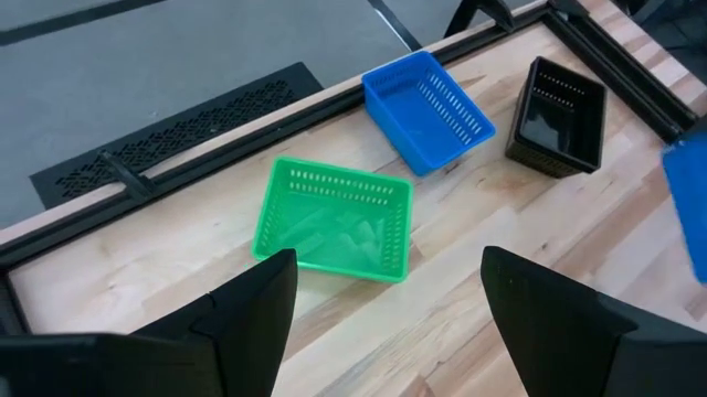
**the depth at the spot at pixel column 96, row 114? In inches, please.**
Approximately 53.6 inches.

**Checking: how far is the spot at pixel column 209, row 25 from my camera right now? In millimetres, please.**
1618 millimetres, roughly.

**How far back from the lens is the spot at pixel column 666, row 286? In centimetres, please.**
Depth: 47.9 centimetres.

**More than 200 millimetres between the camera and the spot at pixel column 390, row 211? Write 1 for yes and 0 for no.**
1

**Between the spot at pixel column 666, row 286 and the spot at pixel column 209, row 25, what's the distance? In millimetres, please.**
Looks like 1826 millimetres.

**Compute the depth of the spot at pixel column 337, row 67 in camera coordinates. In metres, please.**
It's about 1.649 metres away.

